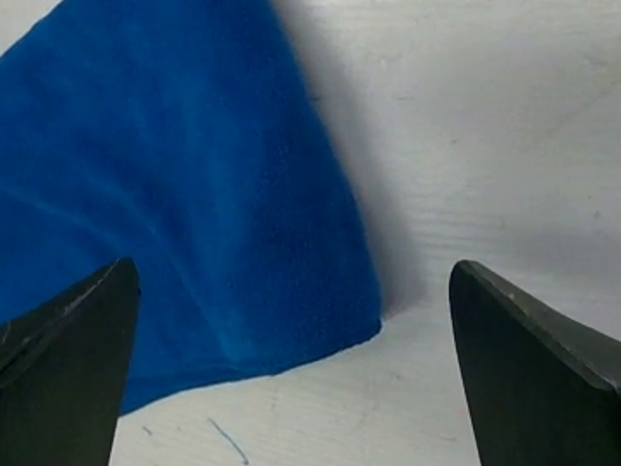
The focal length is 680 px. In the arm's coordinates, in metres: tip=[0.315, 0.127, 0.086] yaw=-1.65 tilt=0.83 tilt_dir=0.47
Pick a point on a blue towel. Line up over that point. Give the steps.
Blue towel: at (145, 129)
Going straight down, the gripper lands at: (414, 209)
Gap right in the picture ≈ -0.092 m
Gap up in the picture ≈ 0.022 m
Picture right, in the arm's axes = (cos(yaw), sin(yaw)) = (cos(-1.65), sin(-1.65)) = (-0.079, -0.997)
Picture up, in the arm's axes = (-sin(yaw), cos(yaw)) = (0.997, -0.079)
Move = gap right × picture right + gap up × picture up = -0.092 × (-0.079, -0.997) + 0.022 × (0.997, -0.079) = (0.029, 0.090) m
Goal = tip + move = (0.315, 0.127) + (0.029, 0.090) = (0.344, 0.217) m
Distance to move = √(0.029² + 0.090²) = 0.095 m
Lined up before moving (within 0.02 m)? 0.095 ≥ 0.02, so no
